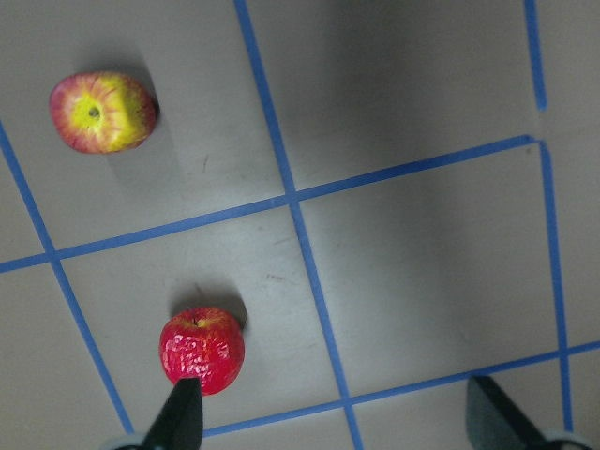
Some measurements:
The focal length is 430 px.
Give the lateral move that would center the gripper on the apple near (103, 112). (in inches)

6.3 inches left

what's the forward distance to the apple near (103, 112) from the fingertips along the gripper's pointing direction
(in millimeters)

176 millimeters

